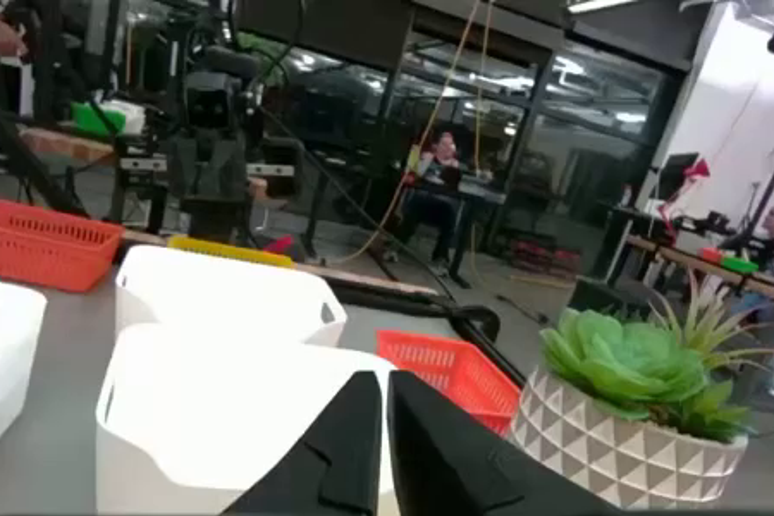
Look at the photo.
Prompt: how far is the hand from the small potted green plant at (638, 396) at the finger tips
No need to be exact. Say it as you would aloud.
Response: twenty-five centimetres

